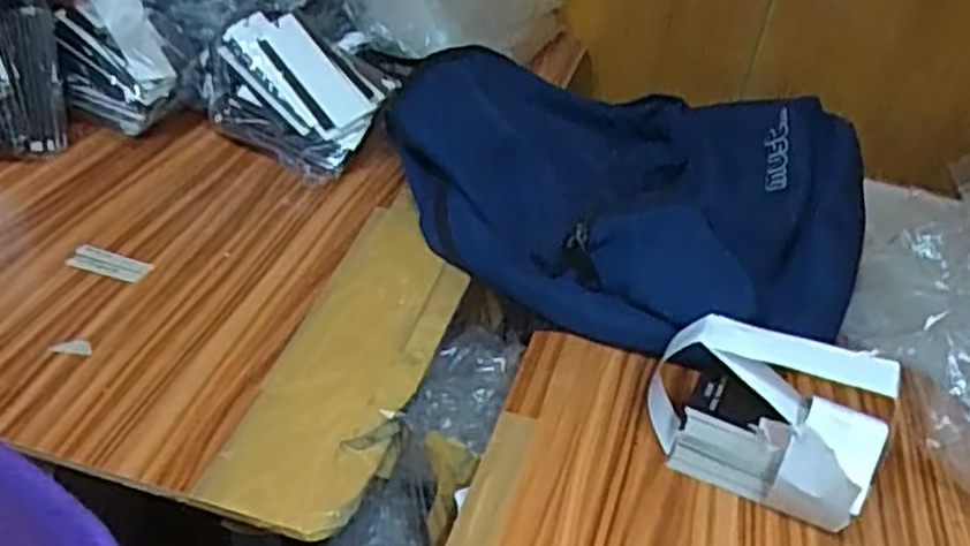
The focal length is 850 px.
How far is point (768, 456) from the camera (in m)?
0.481
